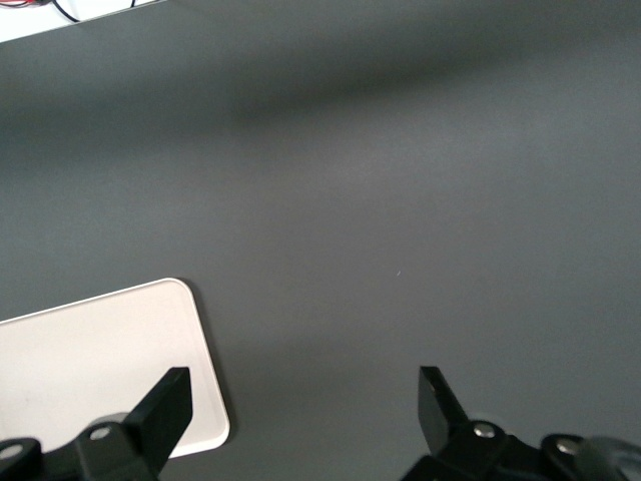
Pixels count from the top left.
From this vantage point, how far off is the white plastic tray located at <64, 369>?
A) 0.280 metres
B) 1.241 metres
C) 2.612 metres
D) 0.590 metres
D)
